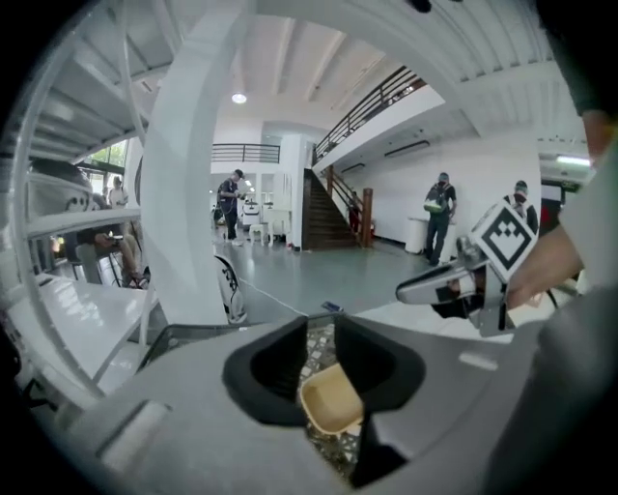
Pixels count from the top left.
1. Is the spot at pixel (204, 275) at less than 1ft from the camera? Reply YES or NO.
NO
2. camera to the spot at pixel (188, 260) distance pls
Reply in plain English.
In this image, the depth of the spot at pixel (188, 260) is roughly 1.4ft.
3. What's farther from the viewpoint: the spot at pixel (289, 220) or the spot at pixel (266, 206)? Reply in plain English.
Between the spot at pixel (289, 220) and the spot at pixel (266, 206), the one lying at greater depth is the spot at pixel (266, 206).
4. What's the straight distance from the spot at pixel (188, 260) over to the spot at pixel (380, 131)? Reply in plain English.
The spot at pixel (188, 260) and the spot at pixel (380, 131) sit about 11.3ft from each other.
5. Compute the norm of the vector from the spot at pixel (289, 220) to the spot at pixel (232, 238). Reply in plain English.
From the spot at pixel (289, 220) to the spot at pixel (232, 238) it is 5.0ft.
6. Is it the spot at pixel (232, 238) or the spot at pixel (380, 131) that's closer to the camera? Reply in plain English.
Of the two, the spot at pixel (232, 238) and the spot at pixel (380, 131), the one nearest the camera is the spot at pixel (380, 131).
